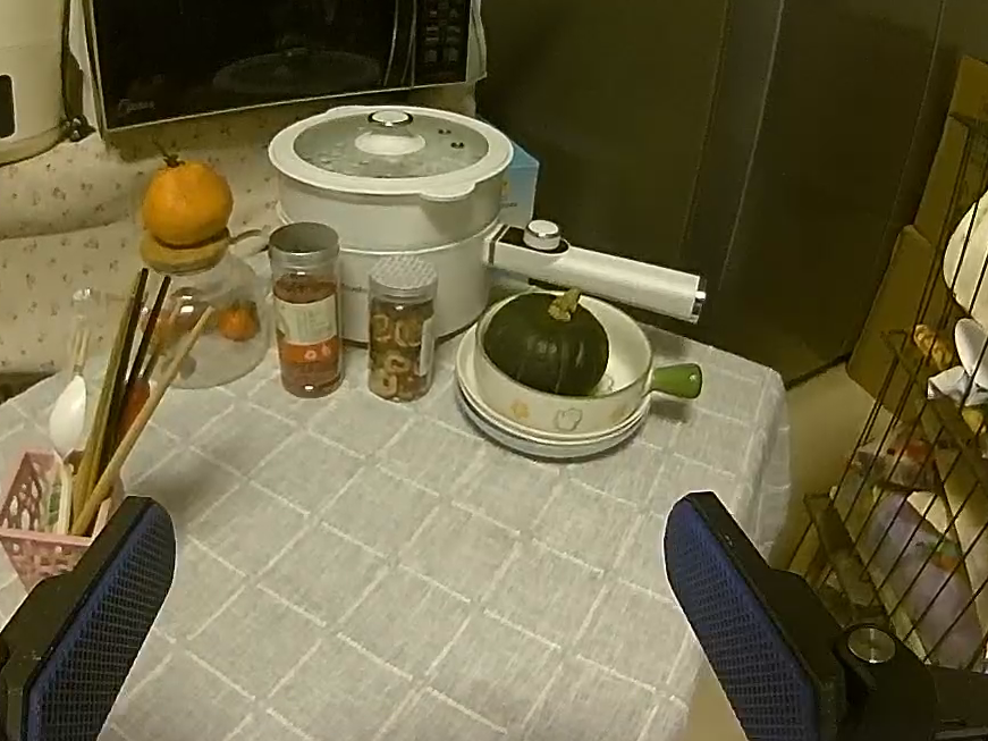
(1) How far from the camera would you say the white cooker is? Answer in a sentence.
Solution: It's roughly 58.7 cm from the lens.
(2) Quick check: width of the green squash? Tell me briefly.
Solution: The green squash: about 10.1 cm.
(3) Tell me the distance between the camera and the green squash. Tell me briefly.
Solution: Looks like 54.0 cm.
